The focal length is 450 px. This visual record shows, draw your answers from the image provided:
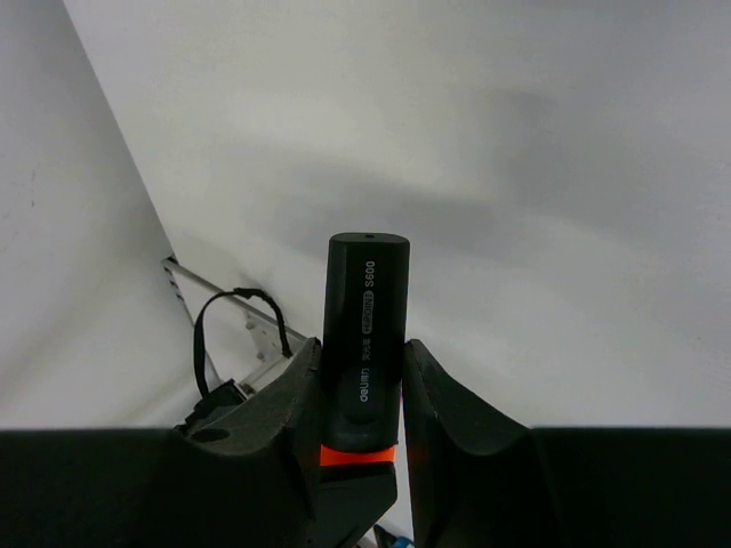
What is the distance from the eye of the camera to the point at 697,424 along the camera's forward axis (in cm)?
27.6

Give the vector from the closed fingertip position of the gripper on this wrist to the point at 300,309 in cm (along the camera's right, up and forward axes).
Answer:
(-8.4, -1.5, 38.5)

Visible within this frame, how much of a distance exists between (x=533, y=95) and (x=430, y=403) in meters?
0.20

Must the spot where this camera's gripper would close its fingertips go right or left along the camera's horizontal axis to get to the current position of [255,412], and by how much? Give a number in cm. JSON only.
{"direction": "left", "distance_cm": 2.0}

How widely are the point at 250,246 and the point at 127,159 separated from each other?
0.32 metres

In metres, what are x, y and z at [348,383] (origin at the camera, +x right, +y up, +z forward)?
(-0.007, -0.031, 0.134)

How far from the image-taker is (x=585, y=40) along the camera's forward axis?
0.674 feet

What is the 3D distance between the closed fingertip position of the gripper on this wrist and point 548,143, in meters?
0.17

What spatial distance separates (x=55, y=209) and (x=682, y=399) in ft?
2.50

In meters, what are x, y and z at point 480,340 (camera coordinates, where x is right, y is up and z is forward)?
(0.086, -0.049, 0.363)

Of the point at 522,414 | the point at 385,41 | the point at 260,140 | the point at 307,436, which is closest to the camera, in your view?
the point at 307,436

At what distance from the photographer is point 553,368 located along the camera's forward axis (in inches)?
12.92

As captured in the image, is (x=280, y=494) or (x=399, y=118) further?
(x=399, y=118)

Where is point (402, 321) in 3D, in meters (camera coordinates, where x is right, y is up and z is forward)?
(0.009, -0.013, 0.137)

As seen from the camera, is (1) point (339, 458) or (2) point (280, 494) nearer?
(2) point (280, 494)

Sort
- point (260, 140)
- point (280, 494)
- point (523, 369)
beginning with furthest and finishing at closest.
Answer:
point (260, 140) → point (523, 369) → point (280, 494)

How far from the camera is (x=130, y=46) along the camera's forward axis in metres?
0.46

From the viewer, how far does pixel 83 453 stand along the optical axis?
0.03 meters

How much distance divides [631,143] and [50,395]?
0.85m

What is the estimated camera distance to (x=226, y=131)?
1.420 ft

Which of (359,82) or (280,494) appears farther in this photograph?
(359,82)

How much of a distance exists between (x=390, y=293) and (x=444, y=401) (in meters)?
0.05

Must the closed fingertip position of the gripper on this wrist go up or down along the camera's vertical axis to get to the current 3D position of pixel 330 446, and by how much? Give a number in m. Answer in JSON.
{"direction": "down", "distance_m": 0.030}

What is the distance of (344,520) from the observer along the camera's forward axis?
15.4cm

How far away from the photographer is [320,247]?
43.8 centimetres

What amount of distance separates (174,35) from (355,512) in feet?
1.41

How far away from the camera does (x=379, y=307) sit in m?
0.13
